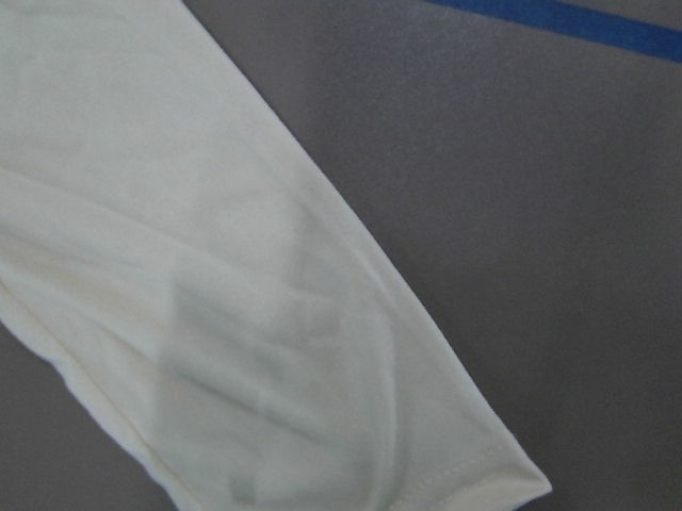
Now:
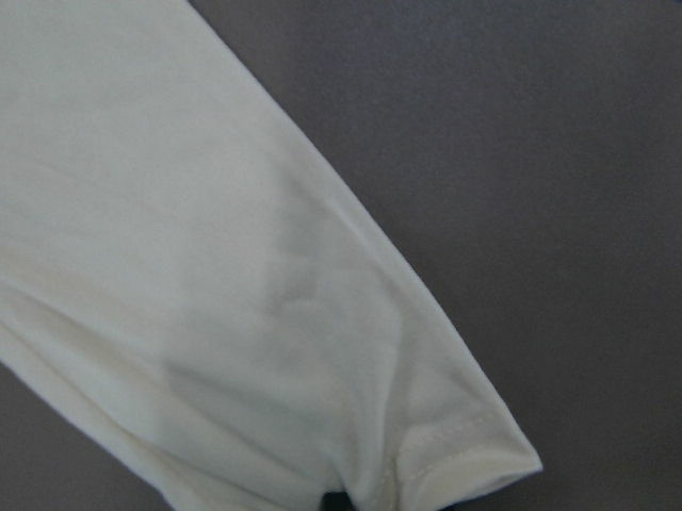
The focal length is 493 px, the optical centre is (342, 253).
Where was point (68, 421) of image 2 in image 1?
[107, 434]
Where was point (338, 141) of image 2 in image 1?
[365, 196]
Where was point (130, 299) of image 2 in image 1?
[171, 327]
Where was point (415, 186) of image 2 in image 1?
[432, 241]
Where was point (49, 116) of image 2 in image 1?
[111, 160]
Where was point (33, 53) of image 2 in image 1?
[101, 105]
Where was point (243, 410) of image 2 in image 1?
[266, 434]
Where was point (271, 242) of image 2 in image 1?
[300, 283]
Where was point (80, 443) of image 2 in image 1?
[116, 455]
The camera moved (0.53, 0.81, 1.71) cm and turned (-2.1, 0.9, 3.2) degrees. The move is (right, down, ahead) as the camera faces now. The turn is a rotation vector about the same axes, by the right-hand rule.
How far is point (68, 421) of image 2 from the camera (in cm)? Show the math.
In image 1: (107, 434)
Lens distortion: small
With the camera's turn undone = (107, 434) rotated by (2.1, -0.9, -3.2) degrees = (111, 428)
Shift in x = 111 - 68 = 43 px
Pixels from centre = 111 - 342 = -231 px
Depth = (focal length * move right - pixels from centre * move ahead) / shift = (493 * 0.53 - (-231) * 1.71) / 43 = (261.29 - (-395.01)) / 43 = 656.3 / 43 = 15.3 cm
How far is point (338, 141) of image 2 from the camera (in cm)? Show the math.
In image 1: (365, 196)
Lens distortion: small
With the camera's turn undone = (365, 196) rotated by (2.1, -0.9, -3.2) degrees = (354, 177)
Shift in y = 177 - 141 = 36 px
Pixels from centre = 177 - 253 = -76 px
Depth = (focal length * move down - pixels from centre * move ahead) / shift = (493 * 0.81 - (-76) * 1.71) / 36 = (399.33 - (-129.96)) / 36 = 529.29 / 36 = 14.7 cm
